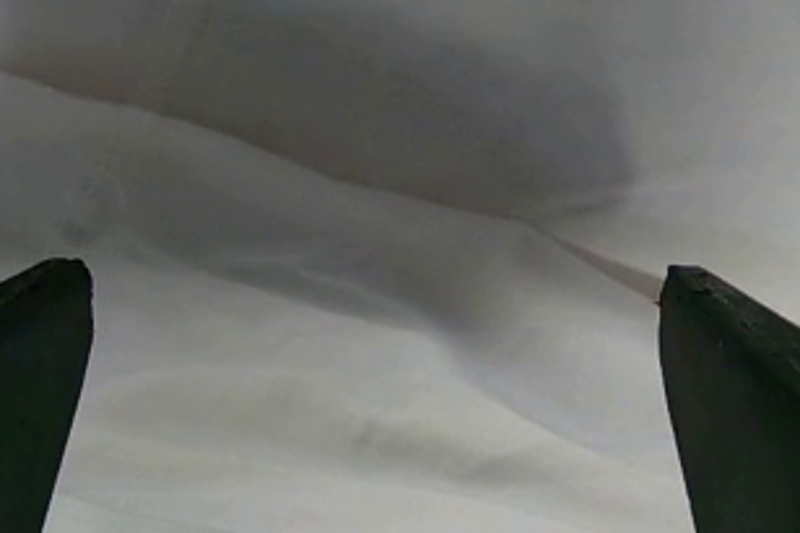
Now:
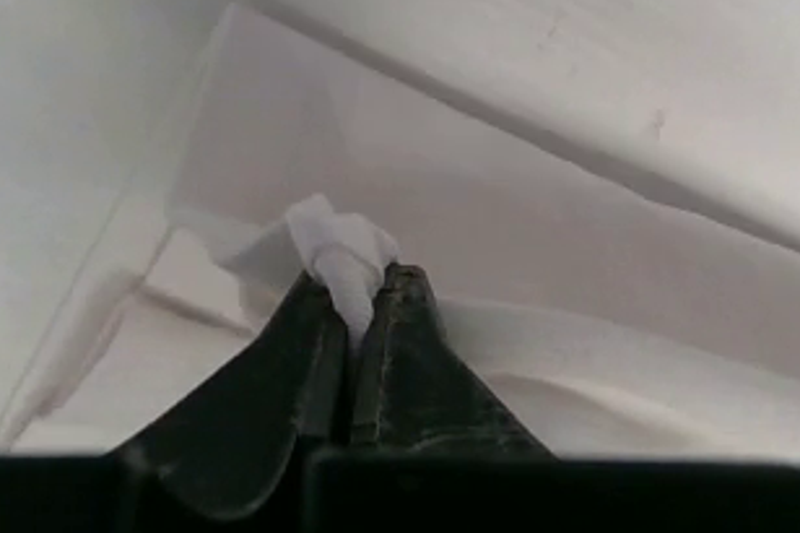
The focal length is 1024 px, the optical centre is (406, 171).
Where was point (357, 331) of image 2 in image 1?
on the gripper
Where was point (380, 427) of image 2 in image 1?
on the gripper
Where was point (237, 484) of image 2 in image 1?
on the gripper
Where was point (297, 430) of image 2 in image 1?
on the gripper
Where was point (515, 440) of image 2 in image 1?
on the gripper
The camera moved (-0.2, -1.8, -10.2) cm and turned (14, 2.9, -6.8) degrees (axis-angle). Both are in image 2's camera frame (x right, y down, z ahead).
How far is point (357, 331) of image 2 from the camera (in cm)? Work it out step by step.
Match in image 1: it moves with the camera, so can't triangulate
Depth by eye ≈ 11.4 cm
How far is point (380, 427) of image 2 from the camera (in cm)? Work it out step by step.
Match in image 1: it moves with the camera, so can't triangulate
Depth by eye ≈ 8.5 cm
